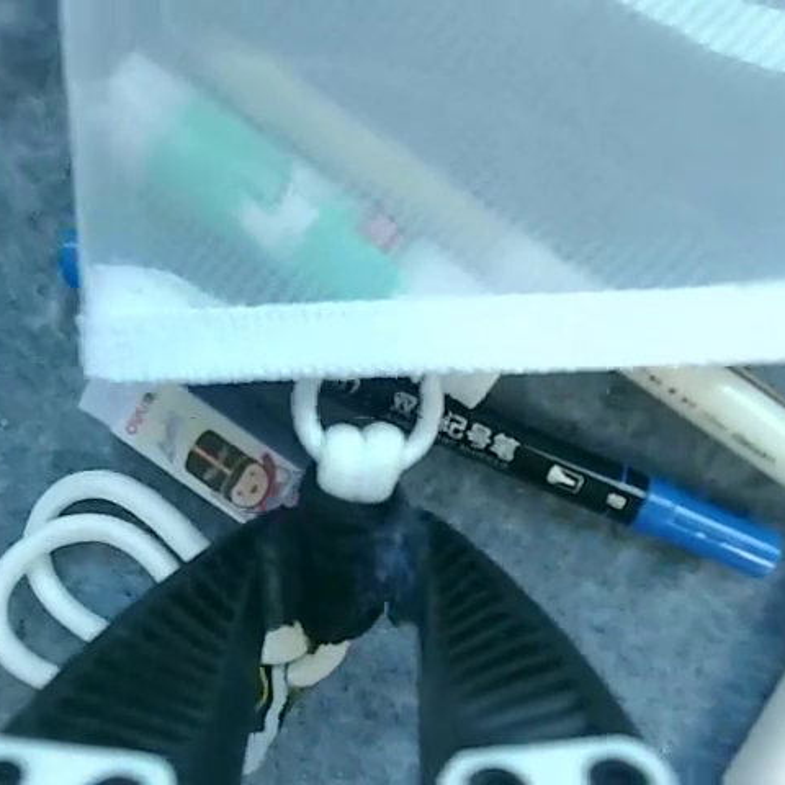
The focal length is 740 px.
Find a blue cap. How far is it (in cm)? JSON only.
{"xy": [674, 515], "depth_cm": 12.8}
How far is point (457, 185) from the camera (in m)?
0.131
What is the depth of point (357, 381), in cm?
13.2
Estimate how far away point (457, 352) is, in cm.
10.2
